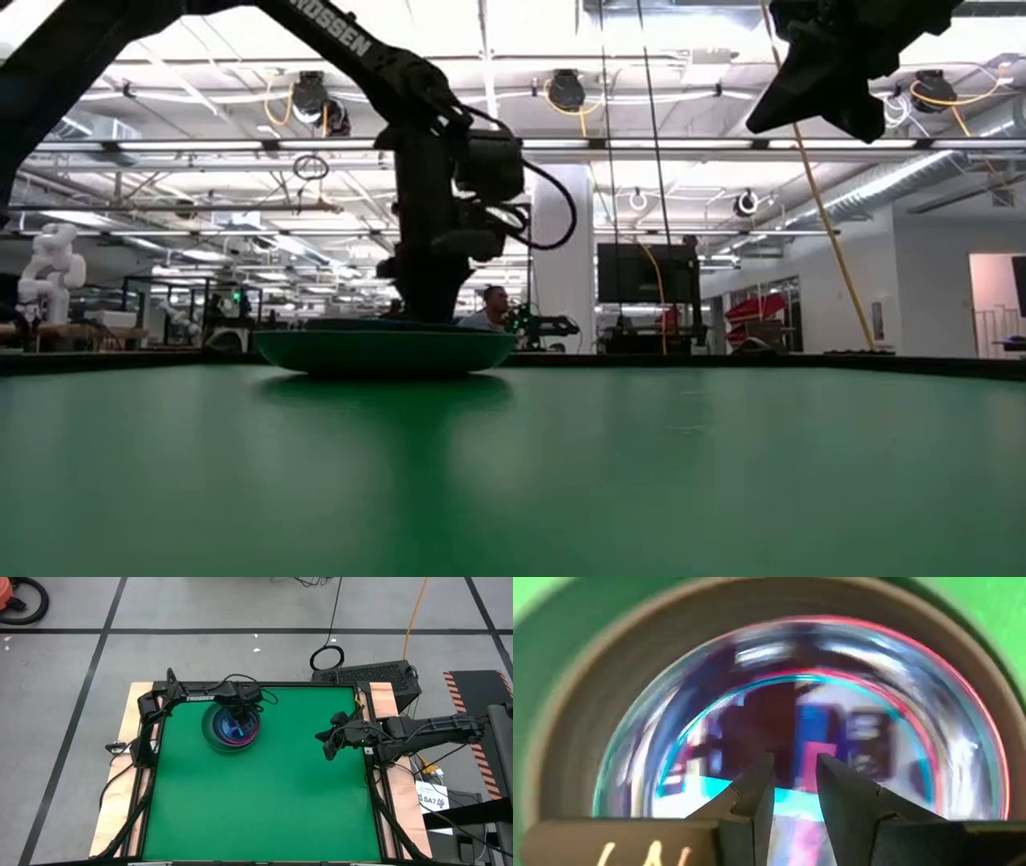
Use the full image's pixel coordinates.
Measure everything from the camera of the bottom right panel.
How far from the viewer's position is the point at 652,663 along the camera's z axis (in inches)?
4.17

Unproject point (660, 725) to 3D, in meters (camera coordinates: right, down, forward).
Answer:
(-0.047, 0.000, 0.110)

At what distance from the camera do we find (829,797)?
89mm

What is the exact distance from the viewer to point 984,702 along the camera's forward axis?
3.87 inches

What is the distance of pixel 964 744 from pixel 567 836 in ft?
0.417

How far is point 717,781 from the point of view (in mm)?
107

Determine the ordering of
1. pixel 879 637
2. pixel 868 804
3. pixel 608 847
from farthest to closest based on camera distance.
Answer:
1. pixel 879 637
2. pixel 868 804
3. pixel 608 847

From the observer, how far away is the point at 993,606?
11.7 cm

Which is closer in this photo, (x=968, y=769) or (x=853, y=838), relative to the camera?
(x=853, y=838)

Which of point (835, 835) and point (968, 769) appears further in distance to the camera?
point (968, 769)

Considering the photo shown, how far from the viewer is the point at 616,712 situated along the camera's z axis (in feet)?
0.351

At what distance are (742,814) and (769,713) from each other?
0.055 meters

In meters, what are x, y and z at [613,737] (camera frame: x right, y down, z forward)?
(-0.067, 0.005, 0.108)

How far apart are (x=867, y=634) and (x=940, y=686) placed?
35mm

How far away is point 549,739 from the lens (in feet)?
0.326

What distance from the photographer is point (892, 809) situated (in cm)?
6.1

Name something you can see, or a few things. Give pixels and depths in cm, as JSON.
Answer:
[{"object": "shiny round cyan dish", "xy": [793, 729], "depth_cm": 10.8}]

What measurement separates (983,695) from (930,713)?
18 millimetres
